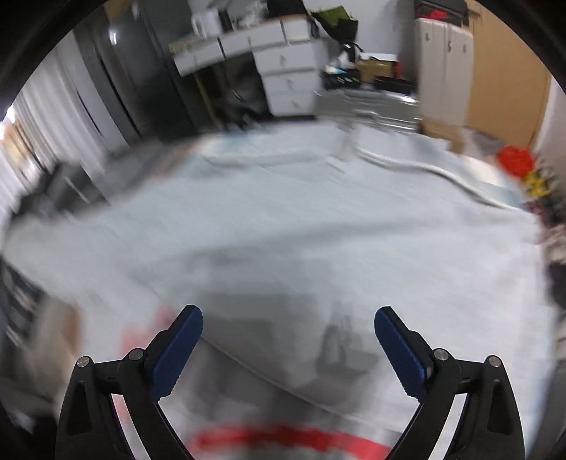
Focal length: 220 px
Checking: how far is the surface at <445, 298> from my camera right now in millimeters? 133 mm
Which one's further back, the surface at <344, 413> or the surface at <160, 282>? the surface at <160, 282>
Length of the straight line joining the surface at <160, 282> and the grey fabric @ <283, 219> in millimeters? 138 mm
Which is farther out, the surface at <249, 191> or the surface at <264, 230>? the surface at <249, 191>
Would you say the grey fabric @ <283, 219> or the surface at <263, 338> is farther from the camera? the grey fabric @ <283, 219>
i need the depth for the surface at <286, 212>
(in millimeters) 210 mm
